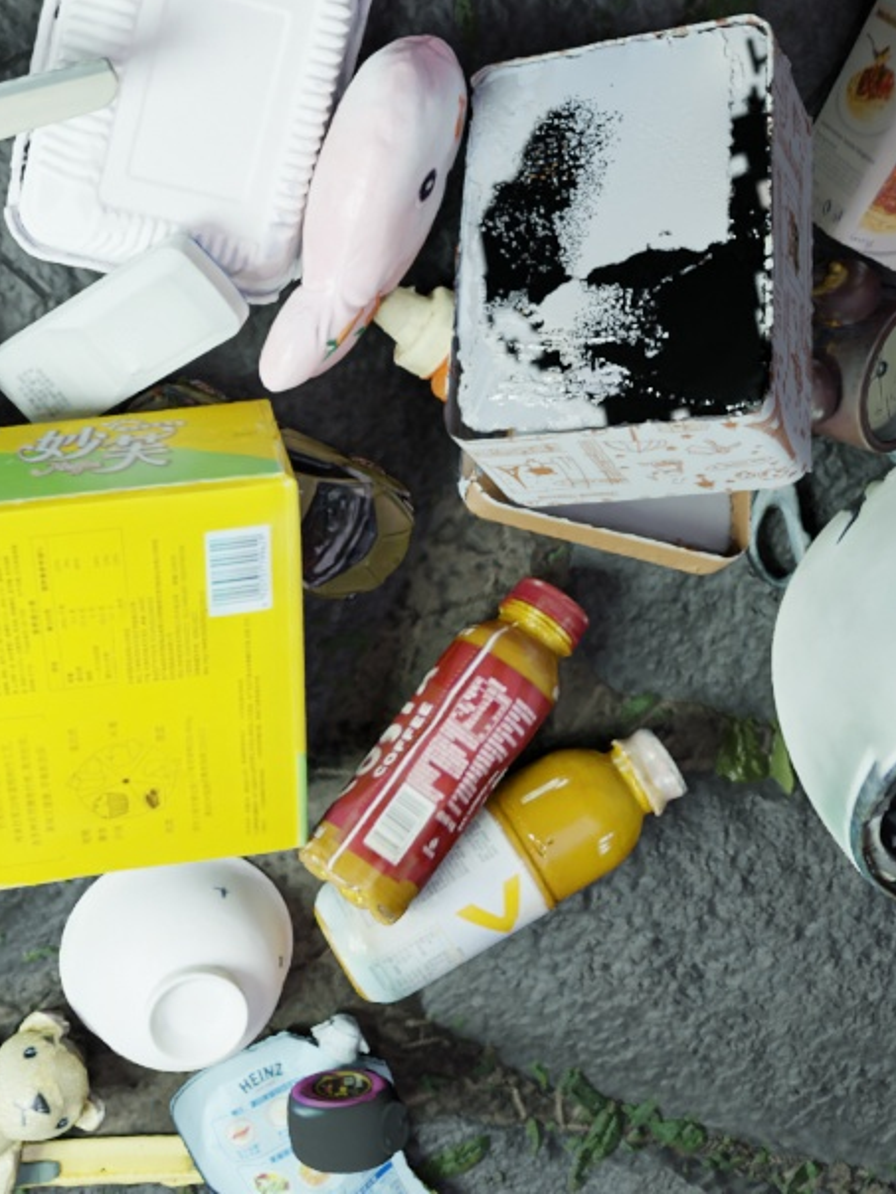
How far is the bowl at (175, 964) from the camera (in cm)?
88.3
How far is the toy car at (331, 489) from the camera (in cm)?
83.3
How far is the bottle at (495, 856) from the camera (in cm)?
89.4
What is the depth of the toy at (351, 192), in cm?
77.0
